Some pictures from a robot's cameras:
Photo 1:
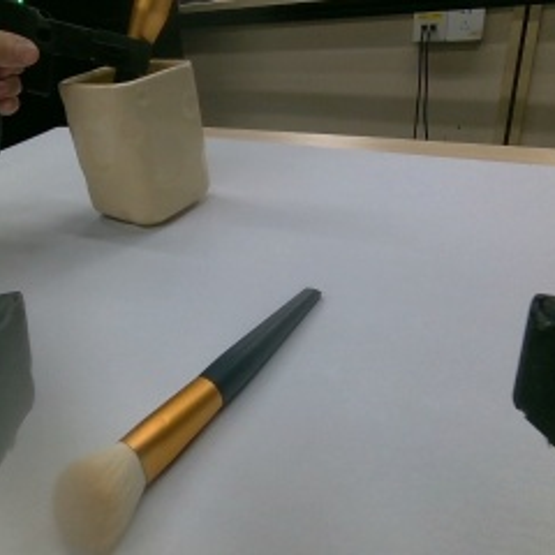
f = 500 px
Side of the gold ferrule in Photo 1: left.
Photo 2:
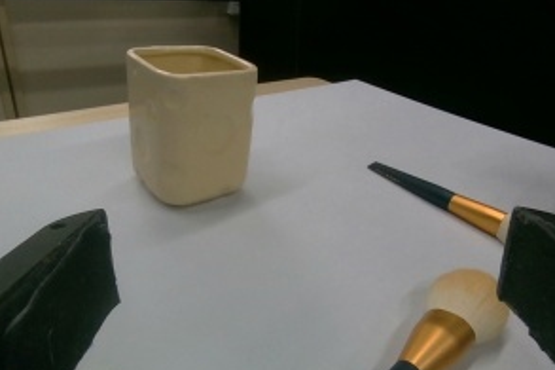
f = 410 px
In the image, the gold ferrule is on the right.
